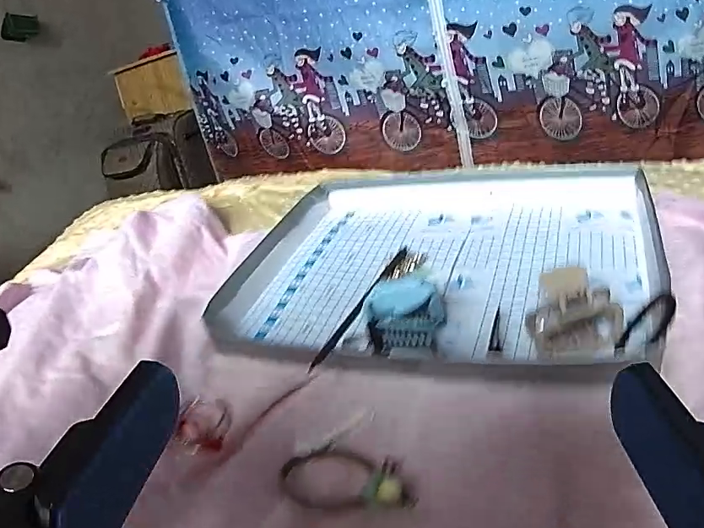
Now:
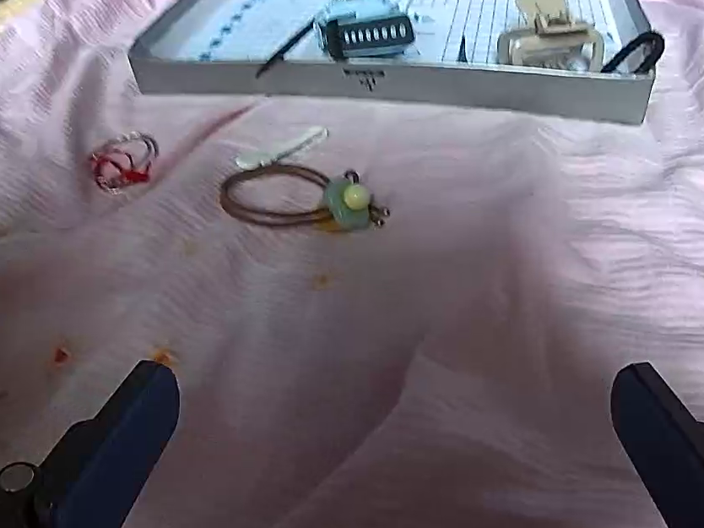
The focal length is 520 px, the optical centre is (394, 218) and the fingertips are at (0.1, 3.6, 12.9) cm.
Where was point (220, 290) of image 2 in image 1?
out of view
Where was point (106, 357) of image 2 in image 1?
out of view
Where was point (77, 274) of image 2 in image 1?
out of view
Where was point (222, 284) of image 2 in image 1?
out of view
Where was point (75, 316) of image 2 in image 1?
out of view
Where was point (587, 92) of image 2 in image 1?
[600, 373]
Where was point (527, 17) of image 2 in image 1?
[548, 296]
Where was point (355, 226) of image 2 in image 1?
[388, 511]
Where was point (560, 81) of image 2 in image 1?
[575, 368]
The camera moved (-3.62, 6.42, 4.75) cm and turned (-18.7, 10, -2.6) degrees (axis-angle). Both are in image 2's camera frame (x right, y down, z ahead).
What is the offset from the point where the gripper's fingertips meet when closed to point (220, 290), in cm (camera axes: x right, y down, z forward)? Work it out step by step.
Same point in image 1: out of view, so can't triangulate
Depth by eye: about 17.9 cm
Right of the camera: about -6.3 cm
Down from the camera: about 2.6 cm
Offset = (right, down, depth) - fingertips = (-6.3, 2.6, 17.9) - (0.1, 3.6, 12.9) = (-6.4, -1.0, 5.0) cm
Between the fingers? no
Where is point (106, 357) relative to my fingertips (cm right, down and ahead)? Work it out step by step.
Same point in image 1: out of view, so can't triangulate
Depth by eye: about 14.7 cm
Right of the camera: about -9.4 cm
Down from the camera: about 4.6 cm
Offset = (right, down, depth) - fingertips = (-9.4, 4.6, 14.7) - (0.1, 3.6, 12.9) = (-9.5, 1.0, 1.8) cm
Between the fingers? no
